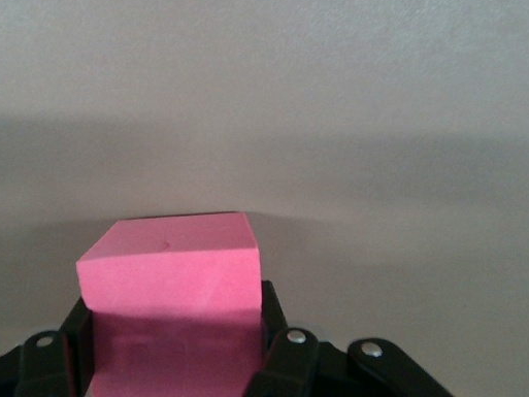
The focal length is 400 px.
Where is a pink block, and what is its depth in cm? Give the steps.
Pixel: (169, 284)
Edge pixels: (94, 313), (259, 303)
Span in the image = √((259 - 94)² + (313 - 303)²) = 165 px
Physical span ≈ 5.3 cm
Depth = focal length · physical span / span in the image = 400 · 5.3 / 165 = 12.8 cm
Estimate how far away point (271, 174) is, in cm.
18.9
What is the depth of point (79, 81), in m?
0.180
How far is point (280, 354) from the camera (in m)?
0.105
